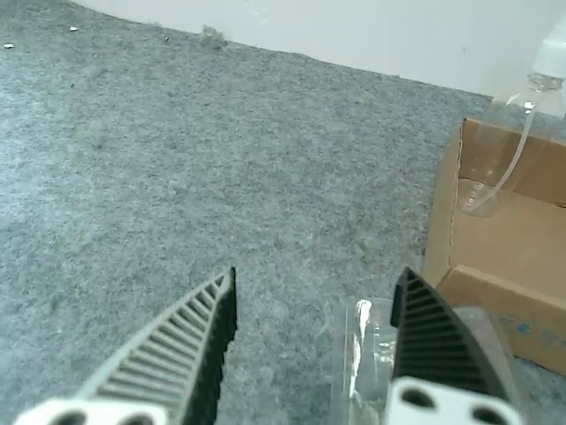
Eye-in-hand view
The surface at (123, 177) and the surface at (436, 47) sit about 39.3 centimetres from each other.
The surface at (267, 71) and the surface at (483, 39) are 25.2 centimetres apart.
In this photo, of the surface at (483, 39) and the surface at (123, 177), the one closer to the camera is the surface at (123, 177).
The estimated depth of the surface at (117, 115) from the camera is 39.5 centimetres.
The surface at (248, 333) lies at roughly 25.4 centimetres from the camera.
